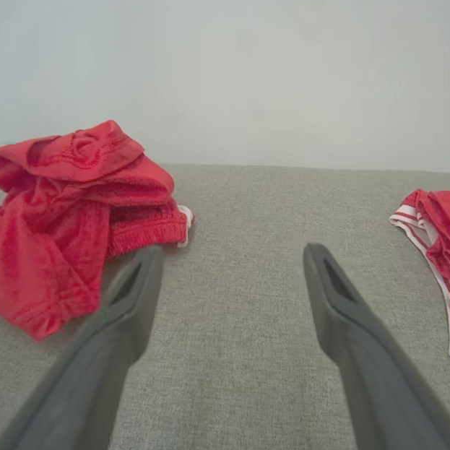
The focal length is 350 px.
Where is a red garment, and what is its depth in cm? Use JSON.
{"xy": [88, 209], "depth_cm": 23.6}
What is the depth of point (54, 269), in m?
0.207
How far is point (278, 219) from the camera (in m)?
0.333
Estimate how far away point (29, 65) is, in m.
0.571
